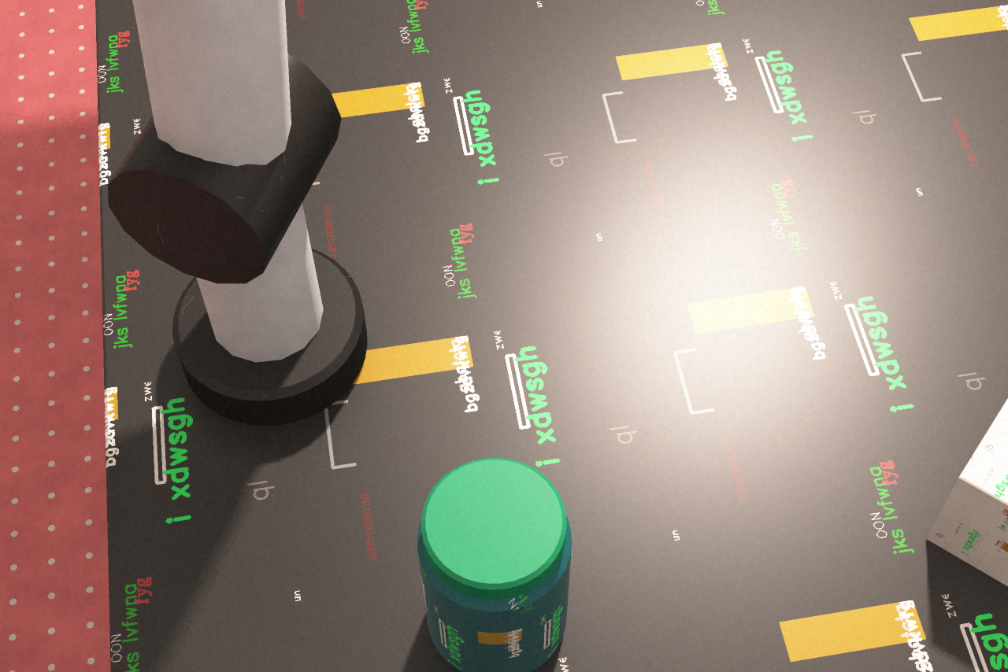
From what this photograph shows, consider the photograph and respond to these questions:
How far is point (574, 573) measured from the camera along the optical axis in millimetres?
767

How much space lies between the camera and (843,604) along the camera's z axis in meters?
0.76

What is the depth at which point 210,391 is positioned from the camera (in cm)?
79.8

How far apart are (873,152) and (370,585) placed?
420 millimetres

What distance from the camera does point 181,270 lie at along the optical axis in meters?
0.72

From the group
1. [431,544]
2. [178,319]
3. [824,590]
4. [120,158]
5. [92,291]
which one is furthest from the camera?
[92,291]

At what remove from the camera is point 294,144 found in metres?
0.69

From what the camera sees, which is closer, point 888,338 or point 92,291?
point 888,338

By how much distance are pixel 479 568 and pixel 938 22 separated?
0.55m

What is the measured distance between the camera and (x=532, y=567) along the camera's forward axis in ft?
2.12

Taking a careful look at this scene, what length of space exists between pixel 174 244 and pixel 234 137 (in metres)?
0.08

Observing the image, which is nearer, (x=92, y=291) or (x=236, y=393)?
(x=236, y=393)

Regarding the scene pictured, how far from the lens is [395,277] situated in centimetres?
87.3

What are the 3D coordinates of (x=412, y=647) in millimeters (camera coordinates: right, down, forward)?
(-47, 158, 746)

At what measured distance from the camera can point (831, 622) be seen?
2.465 feet

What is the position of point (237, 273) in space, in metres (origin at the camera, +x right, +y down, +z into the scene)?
(-0.127, -0.030, 0.700)

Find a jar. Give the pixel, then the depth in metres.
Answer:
(495, 566), 0.647 metres

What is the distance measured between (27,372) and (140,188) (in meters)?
1.31
